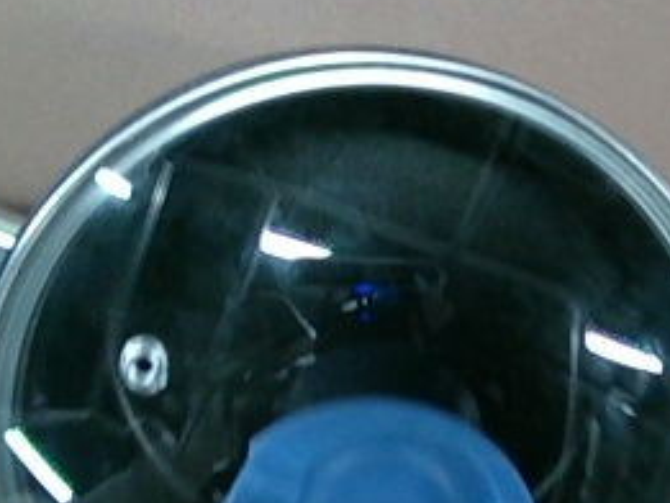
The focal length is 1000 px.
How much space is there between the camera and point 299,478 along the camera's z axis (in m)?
0.170

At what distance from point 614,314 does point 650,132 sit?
93 millimetres

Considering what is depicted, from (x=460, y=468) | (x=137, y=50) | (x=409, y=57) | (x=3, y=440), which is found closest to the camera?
(x=460, y=468)

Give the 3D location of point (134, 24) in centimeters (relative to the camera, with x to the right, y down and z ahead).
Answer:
(-5.4, -6.2, 28.4)

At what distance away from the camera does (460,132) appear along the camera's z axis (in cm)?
20.7

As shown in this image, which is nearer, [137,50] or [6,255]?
[6,255]

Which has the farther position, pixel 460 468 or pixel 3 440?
pixel 3 440

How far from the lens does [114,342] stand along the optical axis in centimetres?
21.8

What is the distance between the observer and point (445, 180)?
0.209 m

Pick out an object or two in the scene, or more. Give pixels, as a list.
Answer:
- glass lid [368, 414]

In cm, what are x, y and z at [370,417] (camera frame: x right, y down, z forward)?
(0.6, 2.9, 17.1)

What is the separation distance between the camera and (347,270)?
8.34 inches

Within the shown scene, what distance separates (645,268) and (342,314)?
6.6 centimetres

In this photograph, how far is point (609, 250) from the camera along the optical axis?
0.211 meters

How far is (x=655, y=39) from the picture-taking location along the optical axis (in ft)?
0.924

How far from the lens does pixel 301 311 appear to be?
21.2 cm

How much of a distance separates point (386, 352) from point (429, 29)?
11.4 centimetres

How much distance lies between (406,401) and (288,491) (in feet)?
0.091
